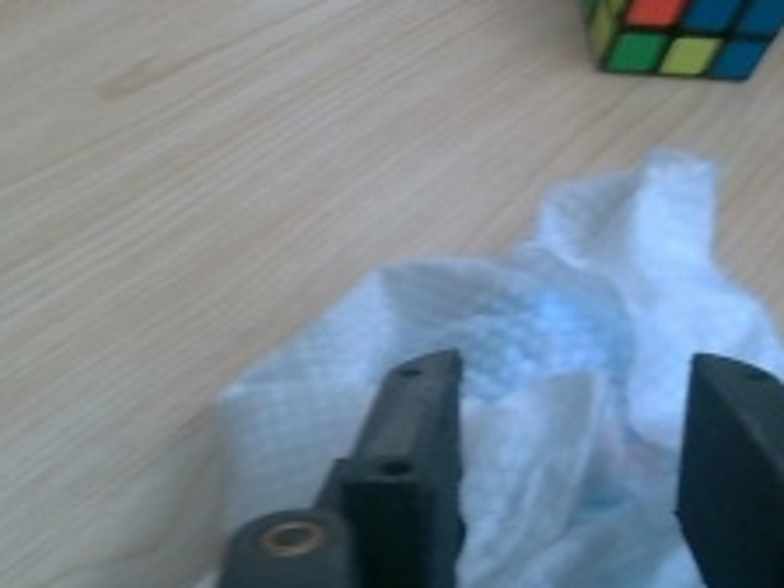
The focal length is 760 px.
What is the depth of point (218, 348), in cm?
18.7
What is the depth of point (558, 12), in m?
0.257
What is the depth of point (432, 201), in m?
0.217
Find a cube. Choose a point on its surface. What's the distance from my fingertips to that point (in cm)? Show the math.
Where the fingertips would meet: pixel (568, 443), depth ≈ 11.4 cm
Cube: pixel (677, 22), depth ≈ 23.4 cm
Ahead = object depth - fingertip depth = 23.4 - 11.4 = 12.0 cm
Right of the fingertips ≈ 4.4 cm
Down from the fingertips ≈ -12.2 cm
Distance = √(ahead² + right² + down²) = √(12.0² + 4.4² + (-12.2)²) = 17.7 cm
